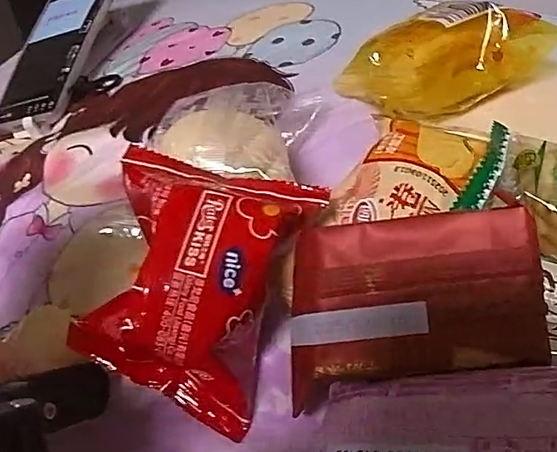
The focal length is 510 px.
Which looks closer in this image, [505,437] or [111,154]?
[505,437]

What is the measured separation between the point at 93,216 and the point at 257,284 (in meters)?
0.13

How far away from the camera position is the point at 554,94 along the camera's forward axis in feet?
0.78

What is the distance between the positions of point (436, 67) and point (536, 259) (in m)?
0.13

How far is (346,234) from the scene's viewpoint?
132 millimetres

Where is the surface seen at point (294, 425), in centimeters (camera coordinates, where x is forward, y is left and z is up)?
(15.3, -0.3, -6.2)

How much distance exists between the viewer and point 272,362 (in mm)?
170

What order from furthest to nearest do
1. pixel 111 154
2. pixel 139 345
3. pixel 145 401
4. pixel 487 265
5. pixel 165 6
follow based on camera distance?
1. pixel 165 6
2. pixel 111 154
3. pixel 145 401
4. pixel 139 345
5. pixel 487 265

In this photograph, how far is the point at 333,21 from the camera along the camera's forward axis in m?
0.33

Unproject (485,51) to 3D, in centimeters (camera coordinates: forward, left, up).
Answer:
(22.0, -9.2, 8.7)

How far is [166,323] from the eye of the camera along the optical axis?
0.14 meters

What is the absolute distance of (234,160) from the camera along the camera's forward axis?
0.19 m

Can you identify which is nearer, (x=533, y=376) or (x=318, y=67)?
(x=533, y=376)

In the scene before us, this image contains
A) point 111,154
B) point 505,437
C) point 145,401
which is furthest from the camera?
point 111,154

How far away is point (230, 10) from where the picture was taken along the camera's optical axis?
38.4 centimetres

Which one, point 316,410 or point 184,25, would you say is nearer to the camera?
point 316,410

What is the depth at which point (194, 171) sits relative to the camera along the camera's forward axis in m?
0.17

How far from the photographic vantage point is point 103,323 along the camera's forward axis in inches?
5.88

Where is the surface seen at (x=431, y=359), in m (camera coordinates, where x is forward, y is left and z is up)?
(0.120, -0.038, -0.033)

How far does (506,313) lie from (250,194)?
84 millimetres

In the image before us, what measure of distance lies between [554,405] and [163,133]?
0.18 m

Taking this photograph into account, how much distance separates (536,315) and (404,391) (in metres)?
0.04

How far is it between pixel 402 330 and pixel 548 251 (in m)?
0.07
